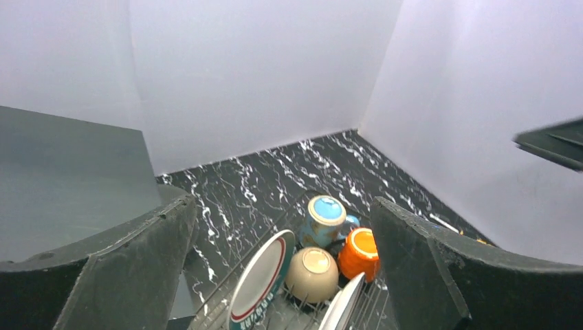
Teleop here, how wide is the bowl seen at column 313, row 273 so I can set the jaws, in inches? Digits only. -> 4.0
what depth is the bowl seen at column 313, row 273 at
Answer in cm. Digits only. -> 57.6
